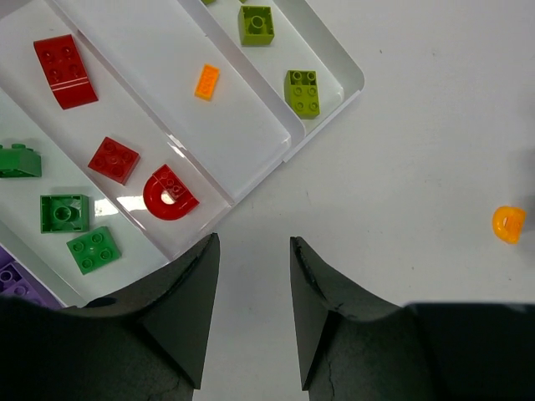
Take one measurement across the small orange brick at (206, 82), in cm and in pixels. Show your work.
Actual span ≈ 3.5 cm
Edges: (202, 98), (212, 66)
Span in pixels = √((212 - 202)² + (98 - 66)²) = 34 px
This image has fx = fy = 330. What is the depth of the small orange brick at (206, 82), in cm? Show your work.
Distance from the camera = focal length · actual span / span in pixels = 330 · 3.5 / 34 = 34.0 cm
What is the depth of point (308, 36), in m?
0.361
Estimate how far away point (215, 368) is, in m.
0.326
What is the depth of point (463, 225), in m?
0.421
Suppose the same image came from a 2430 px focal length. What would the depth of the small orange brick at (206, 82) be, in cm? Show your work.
Distance from the camera = focal length · actual span / span in pixels = 2430 · 3.5 / 34 = 250.1 cm
